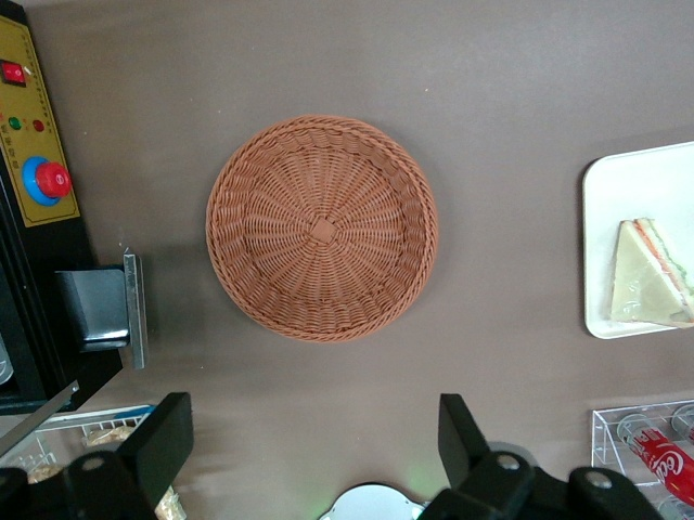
**Is 200 mm more than the distance from the fingertips to the reddish-brown wicker basket at (321, 226)?**
no

